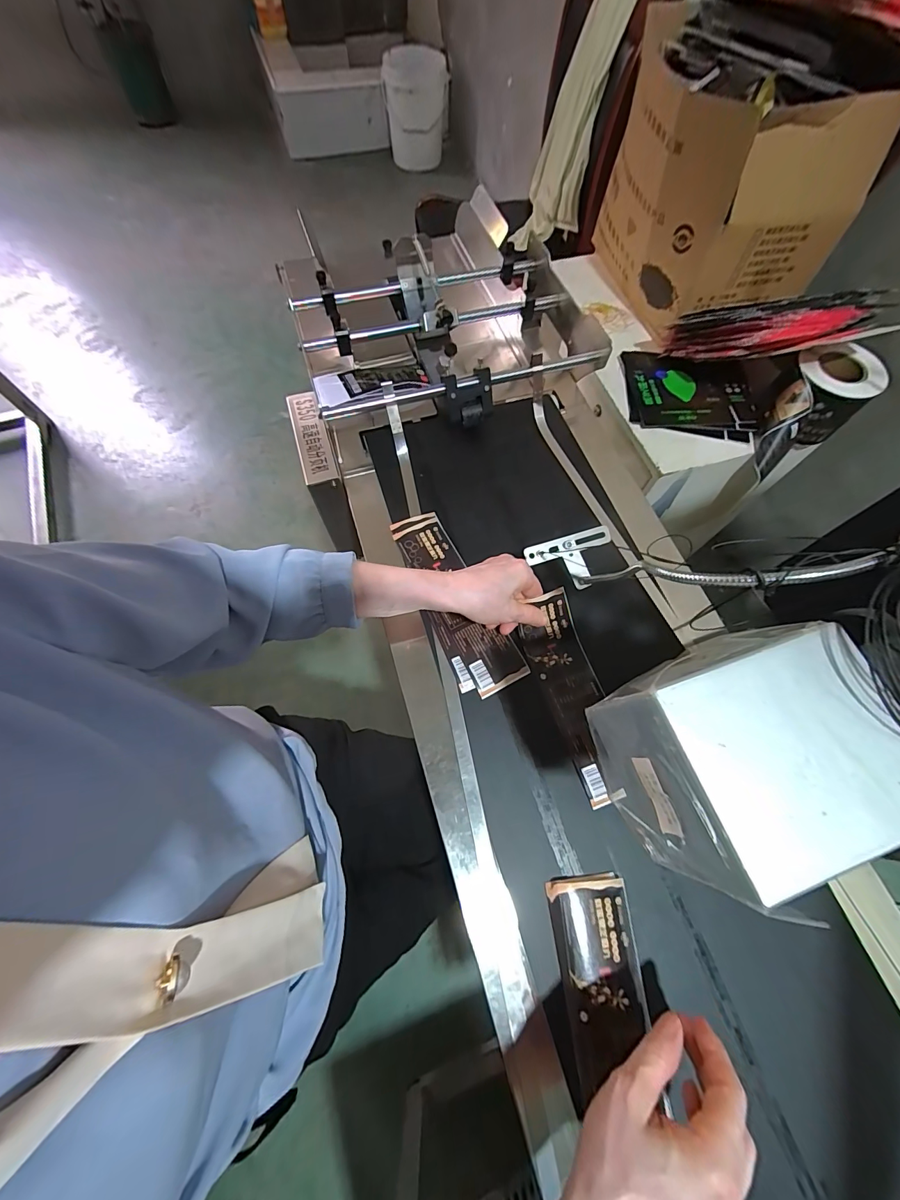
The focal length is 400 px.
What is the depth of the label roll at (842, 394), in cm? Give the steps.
Edges: (819, 348), (819, 444)
Real span ≈ 17.9 cm
Apparent span = 444 - 348 = 96 px
Distance from the camera = focal length × real span / apparent span = 400 × 17.9 / 96 = 74.6 cm
